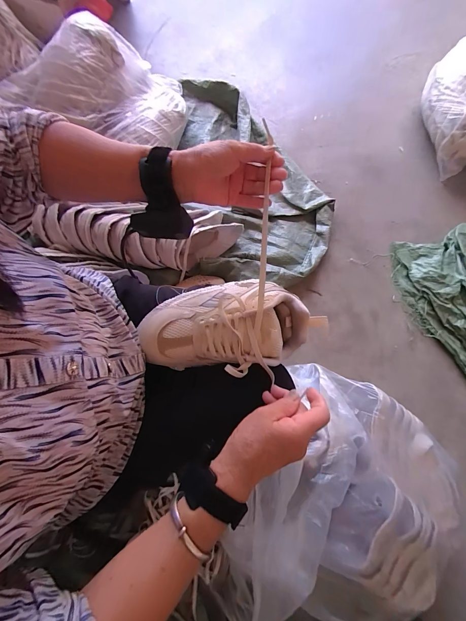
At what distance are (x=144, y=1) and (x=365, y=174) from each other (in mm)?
1119

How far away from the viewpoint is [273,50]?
109.4 cm

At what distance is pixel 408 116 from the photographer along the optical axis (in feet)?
3.51

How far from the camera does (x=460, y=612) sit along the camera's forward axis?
72.0 centimetres

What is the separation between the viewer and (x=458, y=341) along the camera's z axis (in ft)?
2.80

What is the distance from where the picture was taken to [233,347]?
39.1 cm

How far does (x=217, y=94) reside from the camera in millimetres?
962

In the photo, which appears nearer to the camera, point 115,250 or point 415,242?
point 115,250

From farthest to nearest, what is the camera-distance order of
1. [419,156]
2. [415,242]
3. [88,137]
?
[419,156] > [415,242] > [88,137]

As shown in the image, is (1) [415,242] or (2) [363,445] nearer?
(2) [363,445]

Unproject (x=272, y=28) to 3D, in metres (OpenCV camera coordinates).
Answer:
(0.158, -1.117, 1.126)

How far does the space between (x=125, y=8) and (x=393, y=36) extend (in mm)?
1061

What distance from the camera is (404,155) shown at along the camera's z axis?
3.448ft

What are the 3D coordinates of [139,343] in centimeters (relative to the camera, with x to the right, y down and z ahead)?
(-13.4, 4.7, 40.5)

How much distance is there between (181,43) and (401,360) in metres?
1.40

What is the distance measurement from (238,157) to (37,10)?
3.335 feet

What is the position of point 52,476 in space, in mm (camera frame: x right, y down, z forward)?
(-153, 140, 241)

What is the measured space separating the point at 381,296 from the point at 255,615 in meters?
0.83

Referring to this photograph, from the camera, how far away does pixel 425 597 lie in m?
0.61

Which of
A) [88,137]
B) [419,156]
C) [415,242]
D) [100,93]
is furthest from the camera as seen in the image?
[419,156]

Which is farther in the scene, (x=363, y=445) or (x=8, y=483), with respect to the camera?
(x=363, y=445)

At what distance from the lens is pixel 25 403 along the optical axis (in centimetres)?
23.1

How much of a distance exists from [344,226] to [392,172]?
0.31 m
